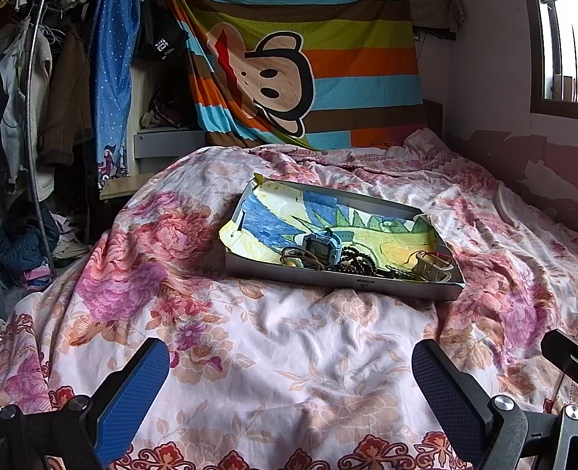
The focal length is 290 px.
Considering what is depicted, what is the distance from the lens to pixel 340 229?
1.656 feet

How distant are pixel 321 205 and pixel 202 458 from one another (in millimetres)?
473

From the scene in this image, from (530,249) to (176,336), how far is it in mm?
809

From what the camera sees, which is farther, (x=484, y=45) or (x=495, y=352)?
(x=484, y=45)

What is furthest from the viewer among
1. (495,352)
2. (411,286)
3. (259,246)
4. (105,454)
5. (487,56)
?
(487,56)

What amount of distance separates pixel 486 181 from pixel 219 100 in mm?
1345

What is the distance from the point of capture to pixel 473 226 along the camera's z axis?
0.690m

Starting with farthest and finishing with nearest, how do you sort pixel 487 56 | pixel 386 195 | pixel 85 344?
1. pixel 487 56
2. pixel 386 195
3. pixel 85 344

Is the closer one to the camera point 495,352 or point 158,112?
point 495,352

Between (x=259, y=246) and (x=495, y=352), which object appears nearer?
(x=495, y=352)

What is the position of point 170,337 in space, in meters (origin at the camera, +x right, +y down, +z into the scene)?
(-0.114, 0.096, 0.250)

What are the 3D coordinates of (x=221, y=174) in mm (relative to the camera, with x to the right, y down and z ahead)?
(-152, -137, 641)

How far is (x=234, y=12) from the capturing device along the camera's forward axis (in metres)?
1.306

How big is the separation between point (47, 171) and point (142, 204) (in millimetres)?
592

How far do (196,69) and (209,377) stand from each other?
1423mm

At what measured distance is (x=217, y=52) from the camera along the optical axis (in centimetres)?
137.1

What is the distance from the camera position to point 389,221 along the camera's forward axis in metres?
0.551

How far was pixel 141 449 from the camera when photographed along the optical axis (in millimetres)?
151

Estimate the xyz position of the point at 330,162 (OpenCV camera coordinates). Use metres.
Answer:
(0.211, -0.370, 1.438)

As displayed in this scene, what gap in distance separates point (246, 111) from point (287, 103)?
0.875 ft

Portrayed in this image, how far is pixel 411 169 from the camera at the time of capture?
1410mm

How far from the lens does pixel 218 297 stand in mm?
316

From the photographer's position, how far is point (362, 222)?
0.540 metres
